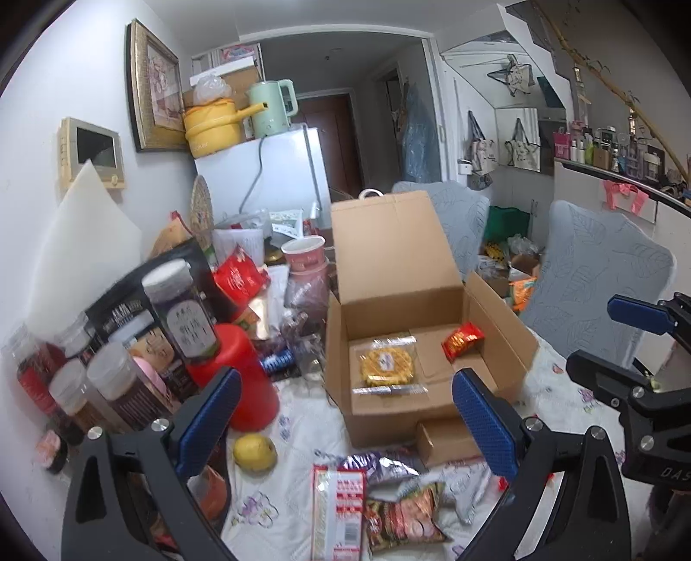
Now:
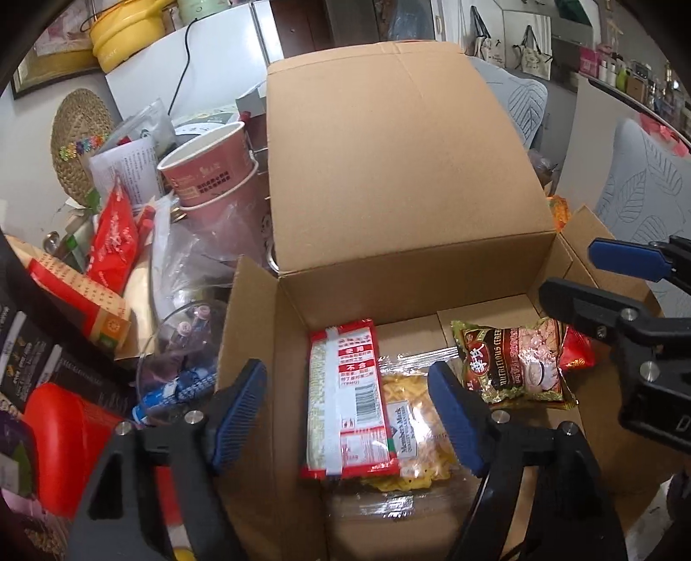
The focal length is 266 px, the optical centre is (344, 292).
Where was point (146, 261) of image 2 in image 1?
[263, 296]
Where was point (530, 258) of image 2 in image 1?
[453, 299]
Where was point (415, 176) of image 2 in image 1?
[396, 267]
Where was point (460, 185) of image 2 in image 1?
[415, 269]
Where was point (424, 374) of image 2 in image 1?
[400, 346]
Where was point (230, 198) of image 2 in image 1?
[319, 272]
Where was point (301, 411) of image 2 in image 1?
[346, 354]
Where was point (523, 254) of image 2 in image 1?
[448, 297]
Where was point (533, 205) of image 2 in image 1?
[451, 274]
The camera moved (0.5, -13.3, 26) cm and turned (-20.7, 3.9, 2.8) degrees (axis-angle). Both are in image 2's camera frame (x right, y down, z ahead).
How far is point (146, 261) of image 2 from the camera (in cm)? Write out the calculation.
In image 1: (263, 296)
Lens distortion: too large to triangulate
Depth ~ 21.9 cm
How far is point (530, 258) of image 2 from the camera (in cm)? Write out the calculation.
In image 1: (453, 299)
Lens distortion: too large to triangulate
Depth ~ 18.9 cm
